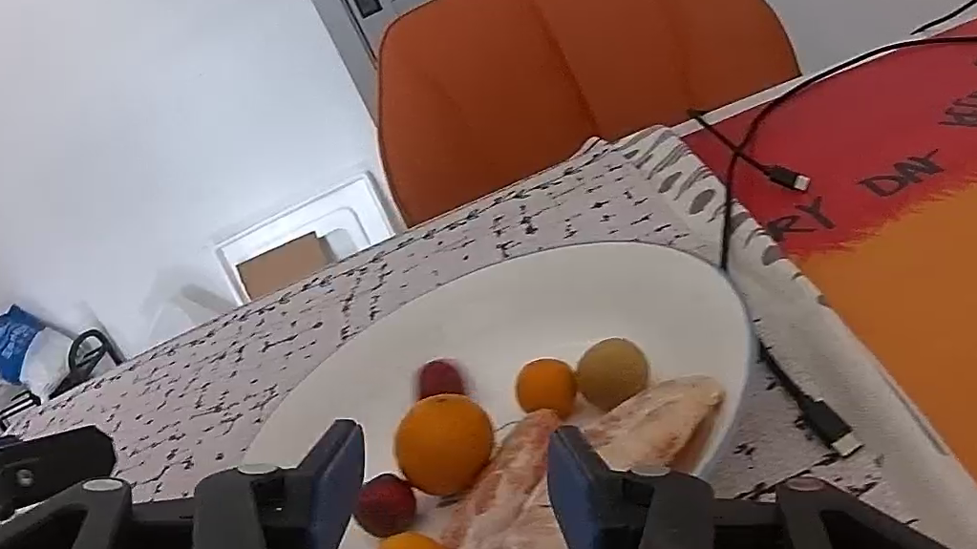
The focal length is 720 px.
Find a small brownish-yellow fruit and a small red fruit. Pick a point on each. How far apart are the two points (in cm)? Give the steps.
Small brownish-yellow fruit: pixel (614, 368), depth ~ 25.2 cm
Small red fruit: pixel (386, 505), depth ~ 24.7 cm
Difference across the image ~ 9.6 cm
Depth difference = 25.2 - 24.7 = 0.5 cm
Distance = sqrt(difference across the image**2 + depth difference**2) = sqrt(9.6**2 + 0.5**2) = 9.6 cm
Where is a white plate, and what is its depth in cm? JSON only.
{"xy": [551, 303], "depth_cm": 31.7}
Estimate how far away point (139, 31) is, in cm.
163.5
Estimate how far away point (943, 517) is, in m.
0.150
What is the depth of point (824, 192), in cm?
34.9
